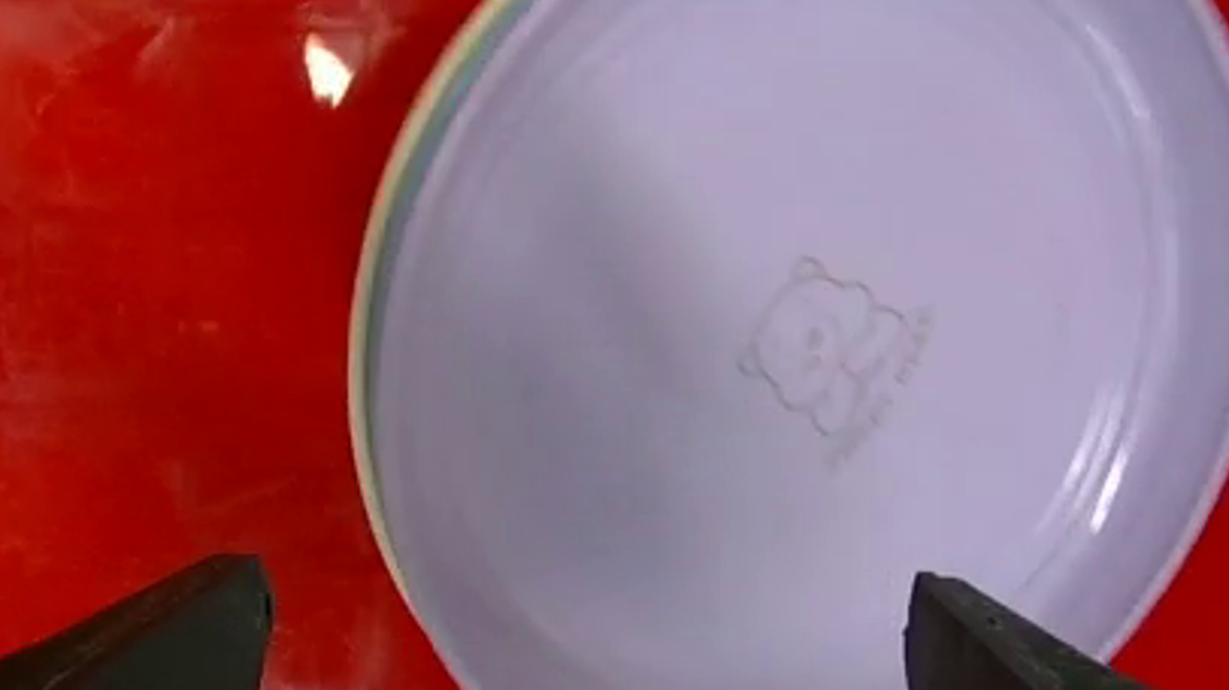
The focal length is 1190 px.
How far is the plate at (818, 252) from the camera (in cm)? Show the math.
Physical span ≈ 18.8 cm
Edge pixels: (410, 602), (1217, 18)
Span in the image = sqrt((1217 - 410)^2 + (602 - 18)^2) = 996 px
Depth = focal length * physical span / span in the image = 1190 * 18.8 / 996 = 22.5 cm
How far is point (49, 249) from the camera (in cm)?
23.9
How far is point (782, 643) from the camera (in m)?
0.27
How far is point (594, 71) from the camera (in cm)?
20.8
